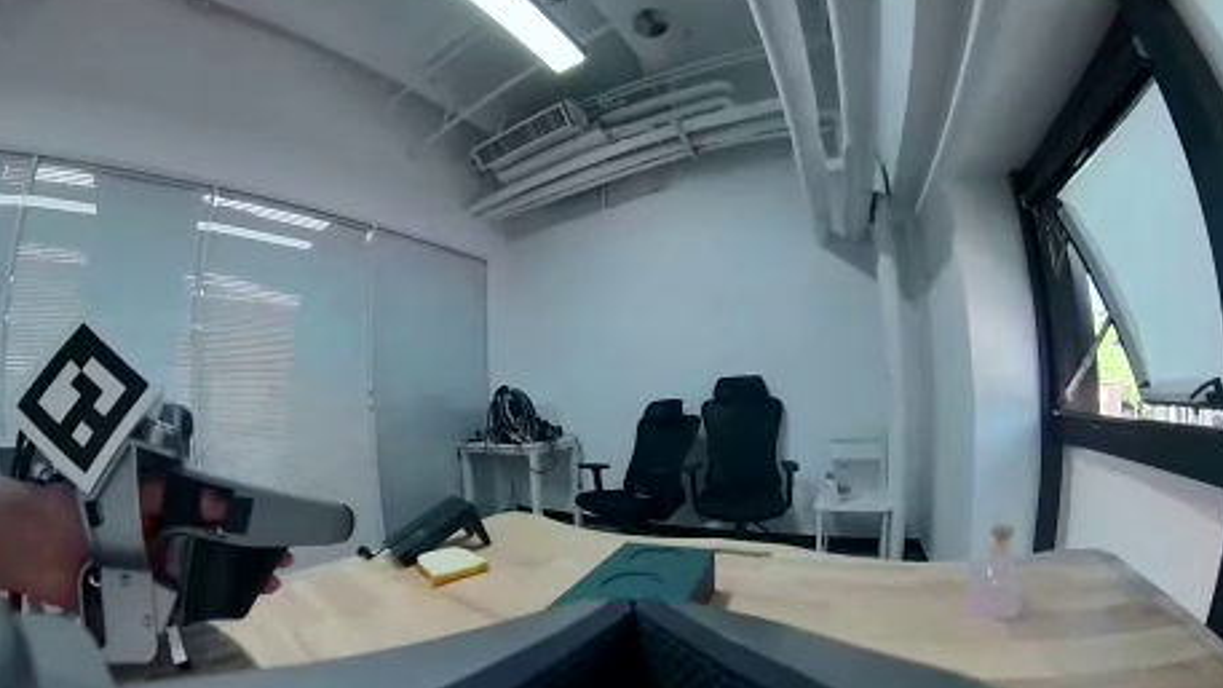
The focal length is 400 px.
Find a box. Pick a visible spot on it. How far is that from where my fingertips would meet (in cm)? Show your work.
Where the fingertips would meet: at (613, 594), depth: about 10.7 cm
Box: at (643, 579), depth: about 51.1 cm
Ahead = object depth - fingertip depth = 51.1 - 10.7 = 40.4 cm
Right of the fingertips: about 1.4 cm
Down from the fingertips: about 18.0 cm
Total distance = sqrt(ahead^2 + right^2 + down^2) = sqrt(40.4^2 + 1.4^2 + 18.0^2) = 44.3 cm
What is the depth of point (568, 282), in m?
3.349
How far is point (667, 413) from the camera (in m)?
2.788
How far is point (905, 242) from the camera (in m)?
2.116
